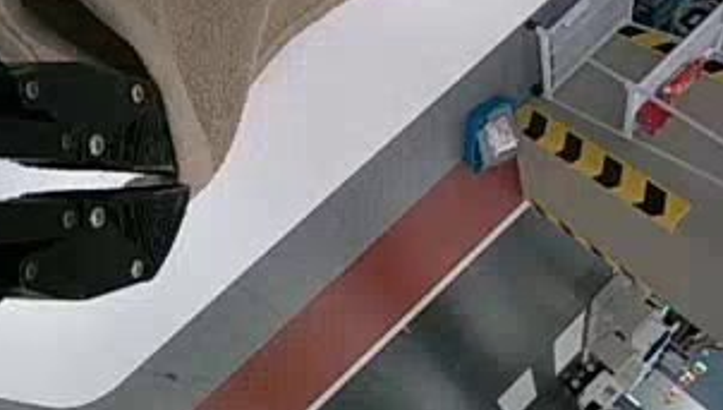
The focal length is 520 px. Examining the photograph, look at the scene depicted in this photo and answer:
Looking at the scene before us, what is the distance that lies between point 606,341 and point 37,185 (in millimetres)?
8405

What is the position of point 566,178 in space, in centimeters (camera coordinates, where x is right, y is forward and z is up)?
(92.2, 233.6, 12.1)

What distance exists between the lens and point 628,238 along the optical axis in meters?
2.302

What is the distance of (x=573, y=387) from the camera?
8.942 m

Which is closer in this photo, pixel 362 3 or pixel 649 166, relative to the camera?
pixel 362 3

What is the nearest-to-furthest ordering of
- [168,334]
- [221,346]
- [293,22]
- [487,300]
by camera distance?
[293,22], [168,334], [221,346], [487,300]

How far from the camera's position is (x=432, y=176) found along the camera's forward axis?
223.3 centimetres

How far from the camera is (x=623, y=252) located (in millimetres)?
2436

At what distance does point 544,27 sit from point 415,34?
6.006 ft

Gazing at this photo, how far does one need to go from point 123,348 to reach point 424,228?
2075mm

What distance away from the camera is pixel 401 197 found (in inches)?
85.51

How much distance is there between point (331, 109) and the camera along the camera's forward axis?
0.453 m

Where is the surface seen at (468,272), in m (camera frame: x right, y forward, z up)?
(0.648, 3.191, -0.404)

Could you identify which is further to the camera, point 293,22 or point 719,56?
point 719,56

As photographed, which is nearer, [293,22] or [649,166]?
[293,22]

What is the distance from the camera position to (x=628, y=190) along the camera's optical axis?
203.0 cm

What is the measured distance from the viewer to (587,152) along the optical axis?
215.3cm

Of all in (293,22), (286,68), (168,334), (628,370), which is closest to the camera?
(293,22)

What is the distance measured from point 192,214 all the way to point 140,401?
1.756 meters

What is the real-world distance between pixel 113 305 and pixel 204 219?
10.3cm

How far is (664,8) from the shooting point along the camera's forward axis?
2363mm

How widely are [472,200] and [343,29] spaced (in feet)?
7.539

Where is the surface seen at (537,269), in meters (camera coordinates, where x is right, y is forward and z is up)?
(1.374, 4.087, -0.501)
